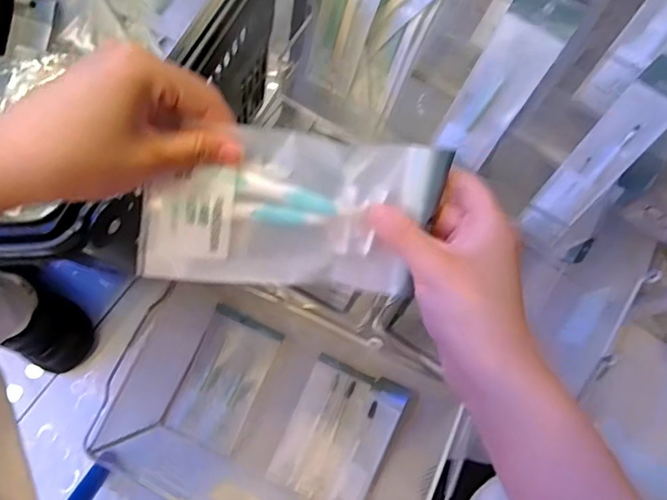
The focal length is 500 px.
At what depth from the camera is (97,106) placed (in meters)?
0.208

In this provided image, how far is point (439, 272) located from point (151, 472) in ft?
1.812

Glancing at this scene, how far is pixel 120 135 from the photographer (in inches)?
8.54

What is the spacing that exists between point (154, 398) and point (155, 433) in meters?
0.047

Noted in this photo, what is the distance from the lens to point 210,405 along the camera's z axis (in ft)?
2.226

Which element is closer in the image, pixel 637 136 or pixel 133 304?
pixel 637 136

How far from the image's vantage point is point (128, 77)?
0.214m

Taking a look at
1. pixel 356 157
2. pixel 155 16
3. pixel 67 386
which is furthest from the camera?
pixel 67 386

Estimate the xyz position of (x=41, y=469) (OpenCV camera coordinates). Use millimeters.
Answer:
(-390, 292, 645)

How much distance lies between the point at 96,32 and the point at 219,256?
1.487 feet

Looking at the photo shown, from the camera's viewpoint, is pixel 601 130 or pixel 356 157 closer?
pixel 356 157

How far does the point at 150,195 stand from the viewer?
25.8 centimetres

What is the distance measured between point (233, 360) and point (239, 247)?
449 mm

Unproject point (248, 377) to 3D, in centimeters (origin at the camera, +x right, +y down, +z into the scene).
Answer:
(-11.9, 17.7, 69.2)

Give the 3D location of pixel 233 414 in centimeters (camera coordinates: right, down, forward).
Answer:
(-13.7, 22.5, 68.0)

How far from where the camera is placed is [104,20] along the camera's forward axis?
571 mm

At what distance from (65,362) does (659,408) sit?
0.825m

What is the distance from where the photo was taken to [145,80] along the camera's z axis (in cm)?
21.9

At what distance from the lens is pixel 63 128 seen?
200mm

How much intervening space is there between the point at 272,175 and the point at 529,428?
174mm

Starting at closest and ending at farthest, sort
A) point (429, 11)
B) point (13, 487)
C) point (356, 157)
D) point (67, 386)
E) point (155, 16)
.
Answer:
1. point (356, 157)
2. point (13, 487)
3. point (429, 11)
4. point (155, 16)
5. point (67, 386)

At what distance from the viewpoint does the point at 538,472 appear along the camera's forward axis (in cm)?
22.5

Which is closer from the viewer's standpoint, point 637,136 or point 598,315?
point 637,136
